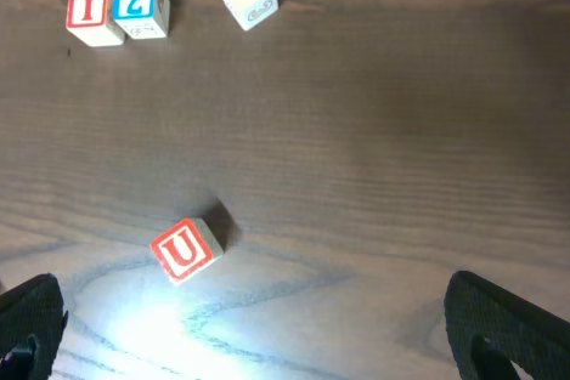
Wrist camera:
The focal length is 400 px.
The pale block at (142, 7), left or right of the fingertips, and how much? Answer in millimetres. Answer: Left 73 millimetres
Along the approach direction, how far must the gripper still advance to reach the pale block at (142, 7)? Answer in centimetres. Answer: 21.4 centimetres
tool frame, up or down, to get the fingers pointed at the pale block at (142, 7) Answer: Up
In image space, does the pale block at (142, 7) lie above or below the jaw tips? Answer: Above
